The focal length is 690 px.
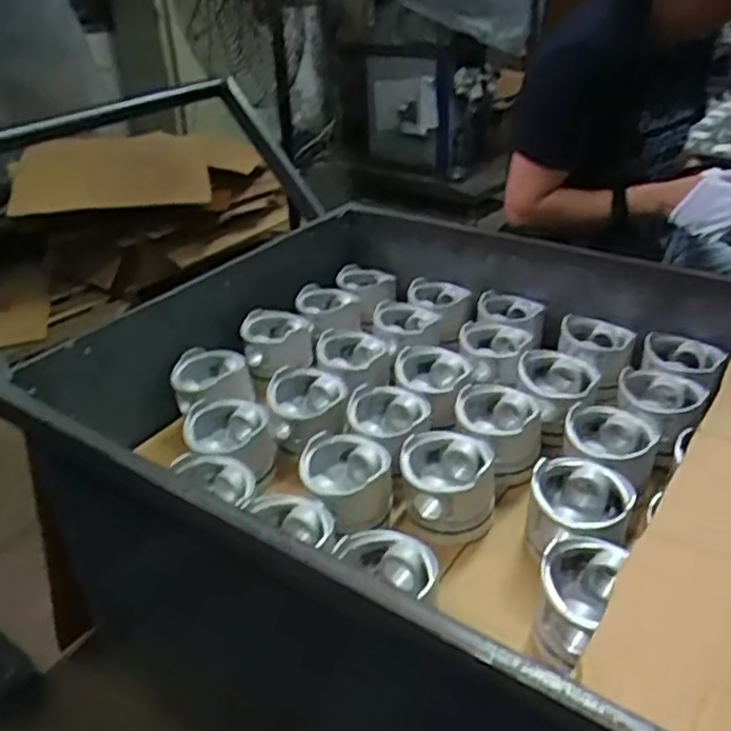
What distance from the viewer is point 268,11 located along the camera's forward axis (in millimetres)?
1775

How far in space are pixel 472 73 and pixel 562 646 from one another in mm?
2268

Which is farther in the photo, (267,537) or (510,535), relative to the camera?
(510,535)

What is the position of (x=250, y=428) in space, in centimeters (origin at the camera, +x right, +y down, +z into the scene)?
(-15.0, 8.2, 90.2)

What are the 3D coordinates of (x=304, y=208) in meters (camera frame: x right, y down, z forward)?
(-0.117, -0.303, 1.335)

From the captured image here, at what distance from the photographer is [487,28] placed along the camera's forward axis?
2.183 meters

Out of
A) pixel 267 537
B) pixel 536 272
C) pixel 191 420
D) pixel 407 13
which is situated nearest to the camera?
pixel 267 537

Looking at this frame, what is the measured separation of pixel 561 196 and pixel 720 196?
22.4 cm

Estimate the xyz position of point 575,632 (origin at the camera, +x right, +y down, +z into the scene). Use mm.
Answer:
(192, 244, 632)

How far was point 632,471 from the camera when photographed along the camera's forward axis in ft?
2.590

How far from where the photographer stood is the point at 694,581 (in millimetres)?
627

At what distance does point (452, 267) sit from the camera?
1.215 m

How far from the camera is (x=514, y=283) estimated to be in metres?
1.203

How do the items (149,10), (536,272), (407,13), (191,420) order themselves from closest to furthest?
(191,420) → (536,272) → (407,13) → (149,10)

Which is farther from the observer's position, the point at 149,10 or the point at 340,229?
the point at 149,10

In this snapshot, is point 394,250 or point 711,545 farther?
point 394,250

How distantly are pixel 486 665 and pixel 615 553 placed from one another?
0.254 m

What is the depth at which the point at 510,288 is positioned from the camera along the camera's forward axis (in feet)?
4.006

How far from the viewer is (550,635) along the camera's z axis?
0.646 m

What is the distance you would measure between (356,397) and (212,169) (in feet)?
5.082

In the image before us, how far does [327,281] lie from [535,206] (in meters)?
0.366

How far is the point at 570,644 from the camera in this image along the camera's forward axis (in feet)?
2.088

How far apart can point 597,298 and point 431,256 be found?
0.295 meters
